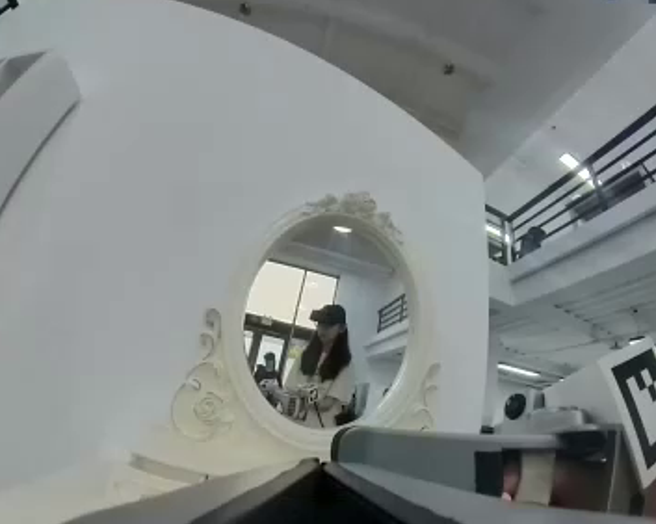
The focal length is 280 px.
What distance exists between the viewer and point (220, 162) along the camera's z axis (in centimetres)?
86.3

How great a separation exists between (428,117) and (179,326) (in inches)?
177.31

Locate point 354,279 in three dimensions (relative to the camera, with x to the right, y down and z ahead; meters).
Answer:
(0.077, 0.051, 0.830)

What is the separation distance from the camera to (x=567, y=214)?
298.1 cm

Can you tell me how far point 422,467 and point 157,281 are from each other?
0.756m

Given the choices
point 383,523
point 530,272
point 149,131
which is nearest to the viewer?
point 383,523

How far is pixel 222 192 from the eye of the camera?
2.686ft

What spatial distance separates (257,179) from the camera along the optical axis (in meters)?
0.861

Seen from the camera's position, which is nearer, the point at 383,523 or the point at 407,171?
the point at 383,523

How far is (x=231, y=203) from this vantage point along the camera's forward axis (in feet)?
2.652

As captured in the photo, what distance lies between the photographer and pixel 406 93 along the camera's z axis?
3.843 meters

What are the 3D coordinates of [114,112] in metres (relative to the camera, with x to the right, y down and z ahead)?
(-0.790, -0.615, 0.892)

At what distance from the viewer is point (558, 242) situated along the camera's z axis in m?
2.602

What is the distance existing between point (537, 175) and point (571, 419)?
523.0 centimetres

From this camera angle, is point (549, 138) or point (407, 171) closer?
point (407, 171)

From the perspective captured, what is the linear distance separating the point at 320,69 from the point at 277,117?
17.13 inches

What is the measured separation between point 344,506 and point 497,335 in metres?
4.468

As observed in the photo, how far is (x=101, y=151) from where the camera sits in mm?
807

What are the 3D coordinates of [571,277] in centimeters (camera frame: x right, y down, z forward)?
(247.3, 3.6, 238.4)

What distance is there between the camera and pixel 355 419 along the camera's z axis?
2.082 ft

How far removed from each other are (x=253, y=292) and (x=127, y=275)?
35.4 cm

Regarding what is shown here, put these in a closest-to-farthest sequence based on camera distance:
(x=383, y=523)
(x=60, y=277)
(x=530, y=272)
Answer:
(x=383, y=523) < (x=60, y=277) < (x=530, y=272)

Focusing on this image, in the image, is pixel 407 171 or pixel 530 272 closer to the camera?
pixel 407 171
